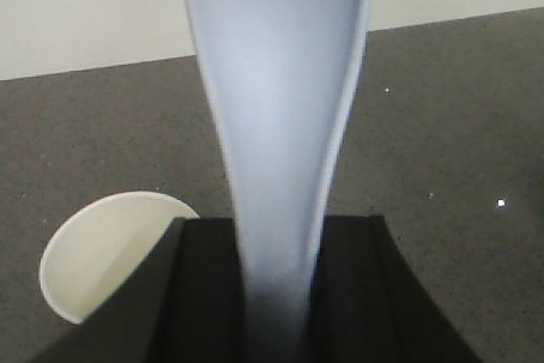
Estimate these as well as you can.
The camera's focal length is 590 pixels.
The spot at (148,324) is 32.1 cm above the work surface.
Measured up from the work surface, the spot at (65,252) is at 11.4 cm.
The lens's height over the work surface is 39.1 cm.
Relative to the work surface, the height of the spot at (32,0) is 9.0 cm.
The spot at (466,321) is 0.0 cm above the work surface.
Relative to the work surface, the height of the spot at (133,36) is 3.2 cm.
